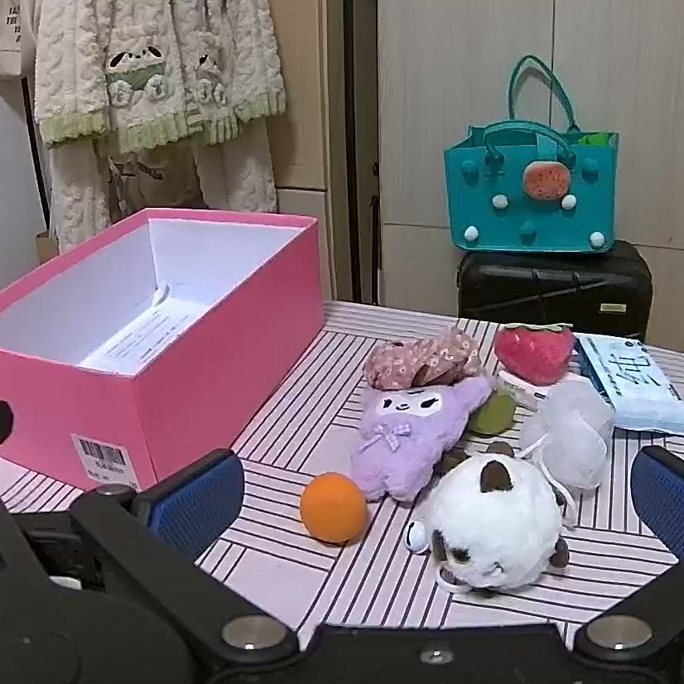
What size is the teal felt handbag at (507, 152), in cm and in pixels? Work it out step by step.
True span ≈ 28.7 cm
Edges: (446, 150), (616, 156)
Span in pixels = sqrt((616 - 446)^2 + (156 - 150)^2) = 170 px
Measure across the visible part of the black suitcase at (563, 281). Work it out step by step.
True span ≈ 34.3 cm
Edges: (458, 269), (652, 292)
Span in pixels = sqrt((652 - 458)^2 + (292 - 269)^2) = 195 px
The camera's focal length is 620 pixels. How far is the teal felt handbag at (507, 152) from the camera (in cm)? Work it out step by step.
Depth = focal length * true span / span in pixels = 620 * 28.7 / 170 = 104.7 cm
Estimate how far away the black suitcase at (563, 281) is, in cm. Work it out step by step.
Depth = focal length * true span / span in pixels = 620 * 34.3 / 195 = 109.1 cm
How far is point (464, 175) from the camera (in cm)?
103.1
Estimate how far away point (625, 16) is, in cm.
100.9
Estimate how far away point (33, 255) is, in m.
1.402
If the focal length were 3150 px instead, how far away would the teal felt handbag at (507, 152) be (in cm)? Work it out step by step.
Depth = focal length * true span / span in pixels = 3150 * 28.7 / 170 = 531.8 cm
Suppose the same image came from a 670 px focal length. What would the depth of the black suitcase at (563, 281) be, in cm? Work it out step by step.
Depth = focal length * true span / span in pixels = 670 * 34.3 / 195 = 117.9 cm
